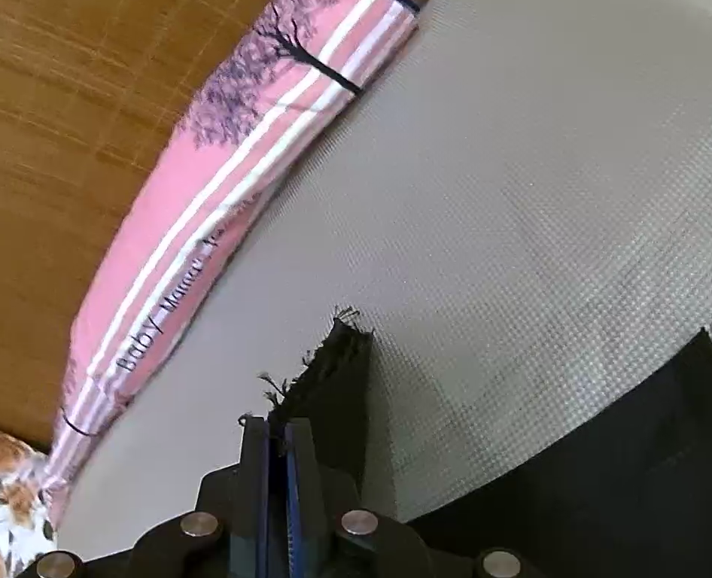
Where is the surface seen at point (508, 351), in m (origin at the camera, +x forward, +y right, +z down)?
(0.209, 0.072, 0.028)

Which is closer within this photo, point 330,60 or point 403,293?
point 403,293

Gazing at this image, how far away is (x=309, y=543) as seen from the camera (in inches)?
2.90

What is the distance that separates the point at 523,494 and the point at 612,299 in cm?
8.9

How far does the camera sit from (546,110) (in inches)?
9.17

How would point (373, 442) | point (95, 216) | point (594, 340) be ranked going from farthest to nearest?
1. point (95, 216)
2. point (373, 442)
3. point (594, 340)

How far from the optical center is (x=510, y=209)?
0.766 feet

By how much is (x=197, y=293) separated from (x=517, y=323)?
335 mm

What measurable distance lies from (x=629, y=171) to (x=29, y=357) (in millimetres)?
889

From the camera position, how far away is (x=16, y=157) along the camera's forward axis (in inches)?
17.66

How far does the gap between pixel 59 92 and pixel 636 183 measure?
21.45 inches

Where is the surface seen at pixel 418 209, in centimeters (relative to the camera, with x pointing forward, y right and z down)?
(28.6, 3.9, -4.9)

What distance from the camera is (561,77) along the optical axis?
0.230 m

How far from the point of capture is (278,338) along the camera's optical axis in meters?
0.349

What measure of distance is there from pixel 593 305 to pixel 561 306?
0.053ft

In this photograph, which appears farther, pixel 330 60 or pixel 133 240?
pixel 133 240

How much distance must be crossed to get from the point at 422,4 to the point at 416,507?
0.394m

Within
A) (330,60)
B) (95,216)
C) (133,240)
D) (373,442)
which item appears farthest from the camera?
(95,216)

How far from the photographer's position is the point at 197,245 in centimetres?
40.8

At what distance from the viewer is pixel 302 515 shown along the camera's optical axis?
0.082 meters

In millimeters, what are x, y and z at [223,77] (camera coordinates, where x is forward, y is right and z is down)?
(392, -117, -200)

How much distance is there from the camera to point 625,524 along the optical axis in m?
0.138

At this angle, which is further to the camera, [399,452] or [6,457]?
[6,457]
